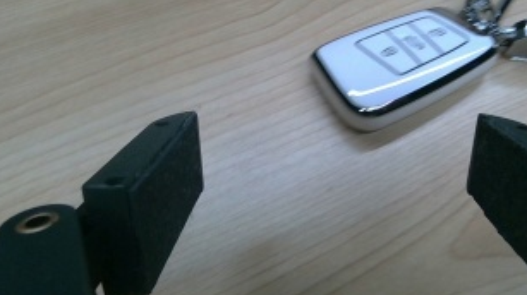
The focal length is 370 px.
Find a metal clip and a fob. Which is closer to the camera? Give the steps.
Metal clip: pixel (481, 14), depth ≈ 15.9 cm
Fob: pixel (387, 69), depth ≈ 13.7 cm
Depths: 13.7 < 15.9
Answer: fob
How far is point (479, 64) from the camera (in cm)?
14.1
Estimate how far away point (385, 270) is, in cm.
11.7
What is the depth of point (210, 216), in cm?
12.8
